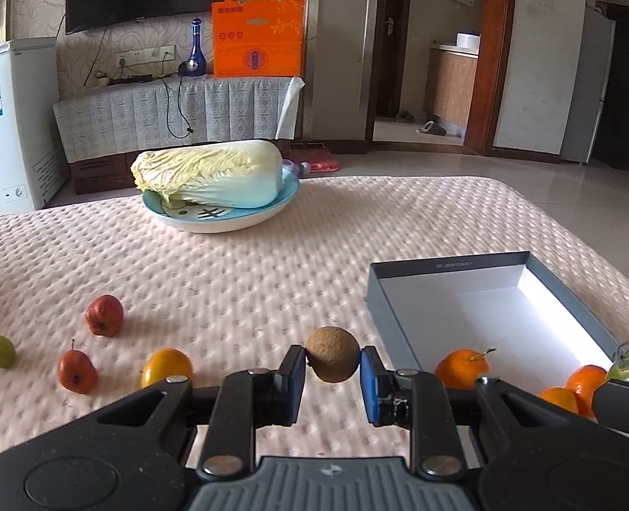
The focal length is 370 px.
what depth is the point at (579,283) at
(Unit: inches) About 14.0 inches
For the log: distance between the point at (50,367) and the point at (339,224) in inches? About 13.6 inches
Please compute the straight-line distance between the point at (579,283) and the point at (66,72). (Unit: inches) About 94.4 inches
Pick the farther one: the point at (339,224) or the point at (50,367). The point at (339,224)
